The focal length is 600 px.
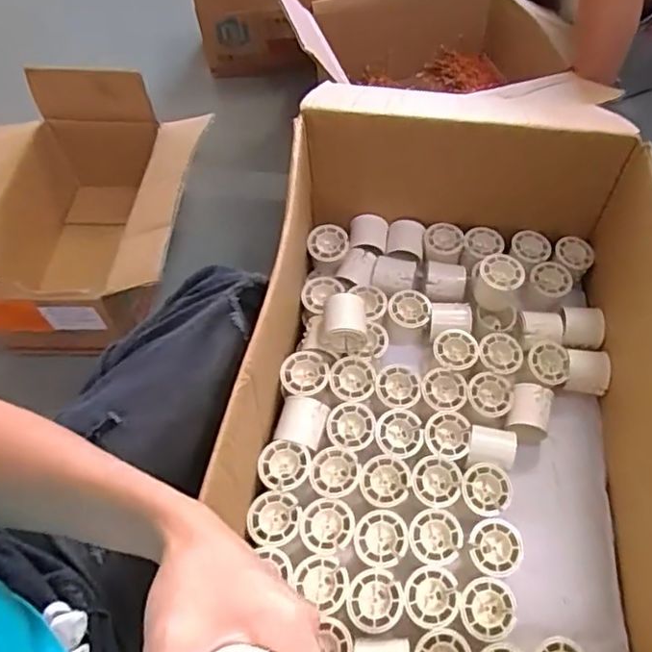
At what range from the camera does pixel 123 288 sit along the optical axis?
91.0cm

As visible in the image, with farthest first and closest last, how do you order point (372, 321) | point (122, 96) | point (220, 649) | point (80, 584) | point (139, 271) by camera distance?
point (122, 96)
point (139, 271)
point (372, 321)
point (80, 584)
point (220, 649)

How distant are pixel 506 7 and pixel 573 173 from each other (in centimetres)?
71.0

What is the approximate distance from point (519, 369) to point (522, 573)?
0.739 ft

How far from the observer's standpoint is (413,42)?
129.3 cm

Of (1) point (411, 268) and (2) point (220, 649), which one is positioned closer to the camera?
(2) point (220, 649)

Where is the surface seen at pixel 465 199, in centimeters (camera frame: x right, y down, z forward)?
(19.0, -17.1, 78.8)

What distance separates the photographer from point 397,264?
0.792 metres

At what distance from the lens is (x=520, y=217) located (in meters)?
0.795

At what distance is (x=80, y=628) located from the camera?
499mm

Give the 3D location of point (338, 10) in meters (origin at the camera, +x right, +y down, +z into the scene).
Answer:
(0.030, -0.655, 1.221)

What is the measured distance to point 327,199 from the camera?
2.696 ft

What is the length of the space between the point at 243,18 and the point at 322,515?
111.8 cm

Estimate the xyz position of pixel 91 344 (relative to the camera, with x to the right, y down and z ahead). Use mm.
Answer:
(-364, 26, 1026)

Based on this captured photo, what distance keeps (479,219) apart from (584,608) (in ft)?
1.597

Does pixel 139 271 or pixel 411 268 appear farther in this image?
pixel 139 271

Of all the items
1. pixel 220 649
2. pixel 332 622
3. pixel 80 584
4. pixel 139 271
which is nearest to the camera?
pixel 220 649

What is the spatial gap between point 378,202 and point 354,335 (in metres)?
0.208

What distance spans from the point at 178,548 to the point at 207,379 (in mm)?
309

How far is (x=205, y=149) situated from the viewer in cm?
128.2

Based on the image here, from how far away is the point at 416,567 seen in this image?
24.21 inches

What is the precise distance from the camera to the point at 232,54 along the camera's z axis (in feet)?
4.674
